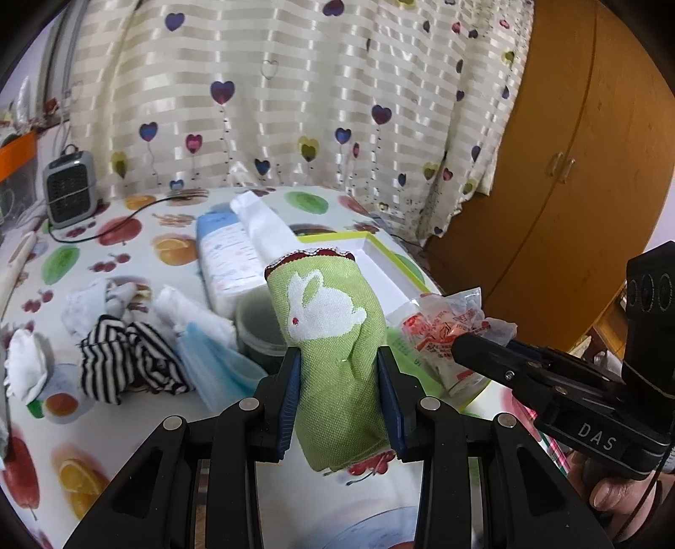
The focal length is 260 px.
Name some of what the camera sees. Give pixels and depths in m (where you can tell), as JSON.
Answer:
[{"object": "small grey fan heater", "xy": [70, 188]}, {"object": "blue-and-white tissue pack", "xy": [224, 258], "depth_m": 0.224}, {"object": "bench", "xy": [127, 237], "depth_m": 0.305}, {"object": "heart-print curtain", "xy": [262, 85], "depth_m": 0.451}, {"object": "black-and-white striped cloth", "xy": [127, 359], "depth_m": 0.156}, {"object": "pale blue mask", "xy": [211, 359], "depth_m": 0.177}]

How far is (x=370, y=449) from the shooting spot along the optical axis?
0.094 meters

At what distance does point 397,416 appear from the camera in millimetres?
74

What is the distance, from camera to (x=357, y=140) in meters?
0.687

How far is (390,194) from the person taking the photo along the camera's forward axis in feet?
2.832

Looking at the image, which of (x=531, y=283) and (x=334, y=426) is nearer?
(x=334, y=426)

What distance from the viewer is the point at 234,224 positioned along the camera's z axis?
26.0 cm

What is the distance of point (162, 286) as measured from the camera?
0.260 metres

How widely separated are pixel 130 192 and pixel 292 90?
46.8 cm

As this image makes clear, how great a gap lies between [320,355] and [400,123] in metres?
0.813

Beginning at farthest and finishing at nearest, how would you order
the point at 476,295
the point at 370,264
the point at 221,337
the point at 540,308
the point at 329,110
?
the point at 540,308
the point at 329,110
the point at 370,264
the point at 221,337
the point at 476,295

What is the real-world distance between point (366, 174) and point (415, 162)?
0.191m

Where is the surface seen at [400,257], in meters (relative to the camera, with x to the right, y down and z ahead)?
(0.110, -0.050, 0.434)

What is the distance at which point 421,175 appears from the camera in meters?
0.859

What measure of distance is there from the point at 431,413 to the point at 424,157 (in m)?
0.930

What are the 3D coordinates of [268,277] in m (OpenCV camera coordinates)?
(-0.036, -0.005, 0.135)

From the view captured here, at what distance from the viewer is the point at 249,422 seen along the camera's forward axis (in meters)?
0.070

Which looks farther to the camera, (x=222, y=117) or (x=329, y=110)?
(x=329, y=110)
